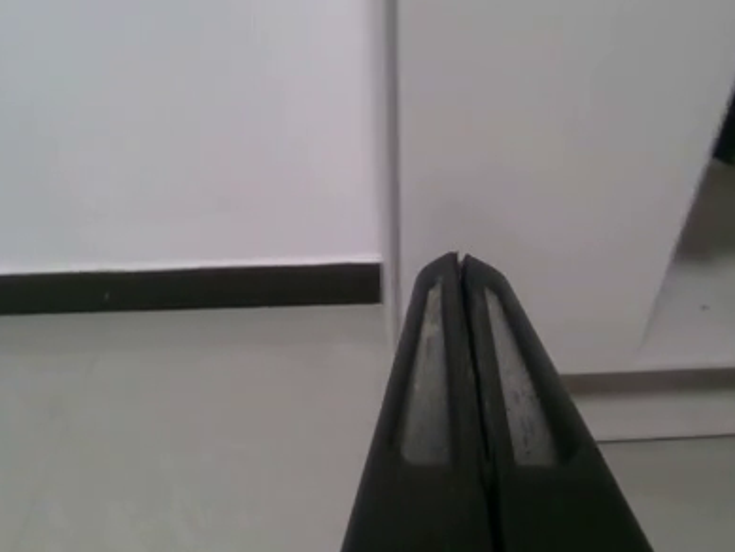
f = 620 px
Operator: Please give distance of the surface at (159, 354) from the surface at (146, 509). Measure in inches. Reply in plain English.
Robot: Around 9.1 inches, point to point.
Operator: Work out how far the surface at (118, 388) is from the camera's viewpoint. Measure in inches. Reply in plain English.
Robot: About 33.2 inches from the camera.
Operator: Measure how far the surface at (127, 401) and the surface at (131, 545) are from each other. Measure in inches. Reply in plain English.
Robot: Roughly 7.9 inches.
